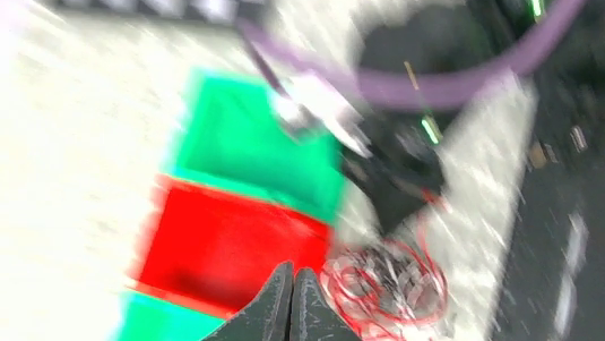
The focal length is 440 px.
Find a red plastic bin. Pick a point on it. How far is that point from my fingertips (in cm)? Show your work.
Where the fingertips would meet: pixel (297, 274), depth ≈ 14.9 cm
Red plastic bin: pixel (217, 244), depth ≈ 52.5 cm
Forward = object depth − fingertip depth = 52.5 − 14.9 = 37.6 cm
Right of the fingertips ≈ -11.0 cm
Down from the fingertips ≈ 0.9 cm
Straight-line distance = √(forward² + right² + down²) = √(37.6² + (-11.0)² + 0.9²) = 39.2 cm
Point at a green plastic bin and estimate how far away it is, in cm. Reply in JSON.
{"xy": [234, 150], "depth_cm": 54.4}
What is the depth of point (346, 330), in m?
0.090
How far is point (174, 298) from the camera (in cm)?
44.1
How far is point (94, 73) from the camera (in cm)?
59.6
